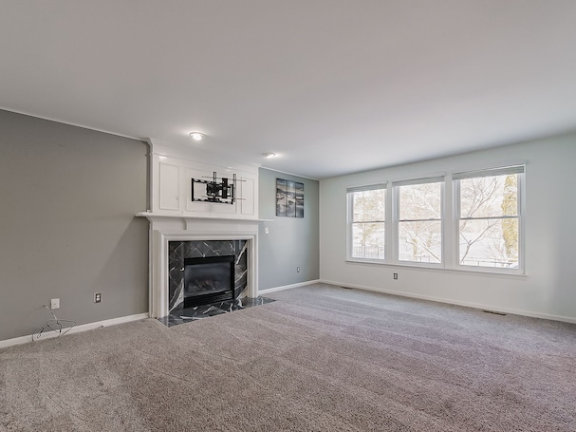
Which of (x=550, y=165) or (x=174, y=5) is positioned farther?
(x=550, y=165)

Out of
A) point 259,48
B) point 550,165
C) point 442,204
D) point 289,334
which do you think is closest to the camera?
point 259,48

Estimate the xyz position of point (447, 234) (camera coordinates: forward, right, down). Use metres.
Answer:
(4.98, 2.76, 0.32)

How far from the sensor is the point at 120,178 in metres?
3.95

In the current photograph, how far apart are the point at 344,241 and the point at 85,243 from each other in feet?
15.5

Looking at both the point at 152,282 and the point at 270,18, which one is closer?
the point at 270,18

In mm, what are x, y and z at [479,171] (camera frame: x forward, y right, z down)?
(4634, 3074, -712)

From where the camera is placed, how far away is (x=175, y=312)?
14.2ft

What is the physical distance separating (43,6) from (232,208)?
361cm

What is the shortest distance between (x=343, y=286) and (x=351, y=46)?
203 inches

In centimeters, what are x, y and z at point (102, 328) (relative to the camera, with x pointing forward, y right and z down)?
(360, -230, 140)

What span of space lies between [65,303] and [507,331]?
5350 mm

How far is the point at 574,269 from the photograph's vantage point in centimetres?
379

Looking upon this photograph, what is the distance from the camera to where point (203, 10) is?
1.76m

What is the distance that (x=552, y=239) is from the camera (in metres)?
3.96

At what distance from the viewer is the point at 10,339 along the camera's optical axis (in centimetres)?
311

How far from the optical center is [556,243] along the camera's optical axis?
394 cm

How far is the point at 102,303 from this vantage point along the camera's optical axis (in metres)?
3.73

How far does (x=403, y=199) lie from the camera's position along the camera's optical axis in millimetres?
5623

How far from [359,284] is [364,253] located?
66 cm

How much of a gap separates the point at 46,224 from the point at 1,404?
1.99 metres

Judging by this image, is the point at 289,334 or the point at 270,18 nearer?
the point at 270,18

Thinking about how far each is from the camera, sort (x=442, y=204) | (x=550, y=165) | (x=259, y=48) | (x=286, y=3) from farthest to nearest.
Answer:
(x=442, y=204) → (x=550, y=165) → (x=259, y=48) → (x=286, y=3)
